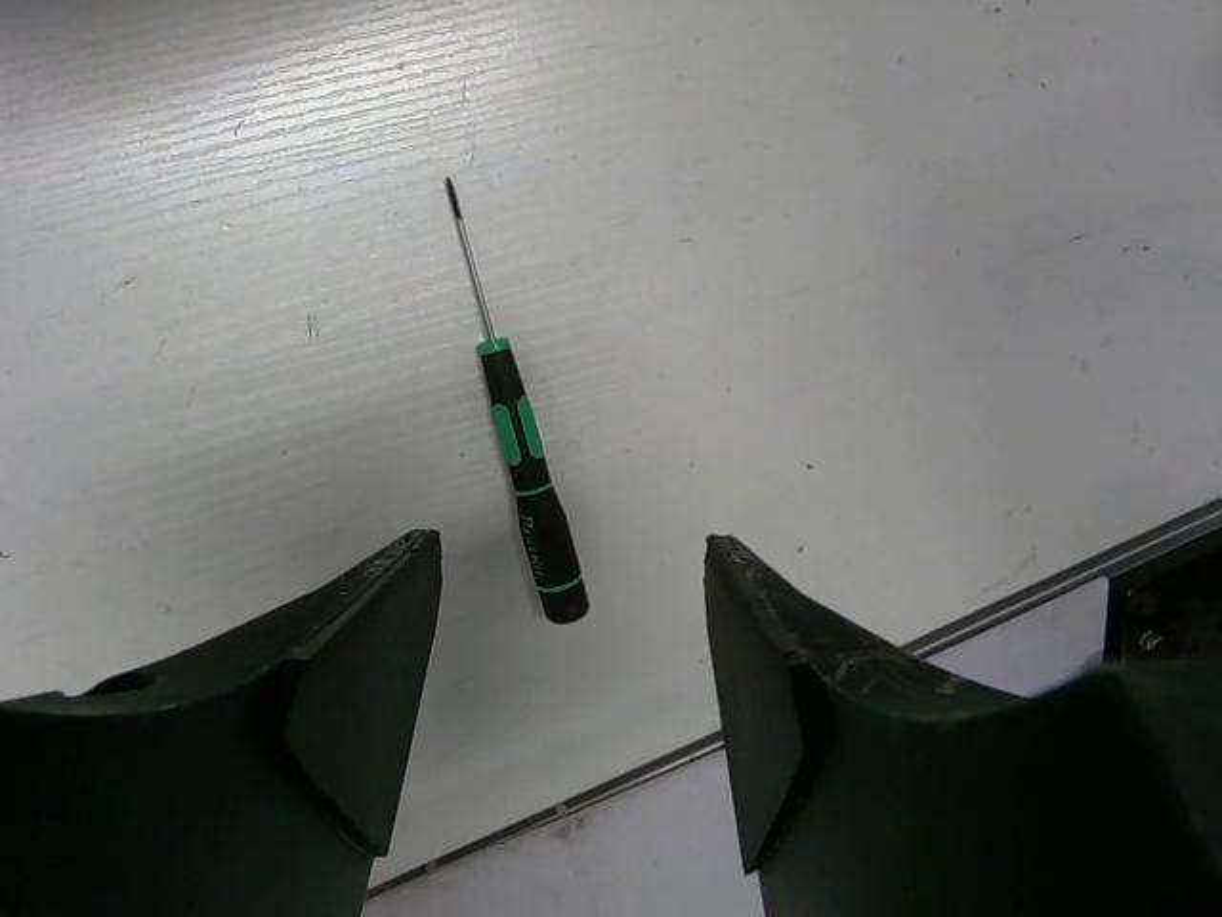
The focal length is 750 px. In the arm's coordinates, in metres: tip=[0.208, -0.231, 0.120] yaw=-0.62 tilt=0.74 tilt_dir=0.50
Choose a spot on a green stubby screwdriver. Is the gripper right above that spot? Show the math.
Green stubby screwdriver: pixel (541, 514)
Spot straight below the gripper: (462, 446)
Gap right in the picture ≈ 0.022 m
Gap up in the picture ≈ -0.022 m
Picture right, in the arm's axes = (cos(yaw), sin(yaw)) = (cos(-0.62), sin(-0.62)) = (0.814, -0.581)
Picture up, in the arm's axes = (-sin(yaw), cos(yaw)) = (0.581, 0.814)
Move = gap right × picture right + gap up × picture up = 0.022 × (0.814, -0.581) + (-0.022) × (0.581, 0.814) = (0.005, -0.031) m
New position = tip + move = (0.208, -0.231) + (0.005, -0.031) = (0.213, -0.262) m
Distance to move = √(0.005² + (-0.031)²) = 0.031 m
Lined up (within 0.02 m)? 0.031 ≥ 0.02, so no
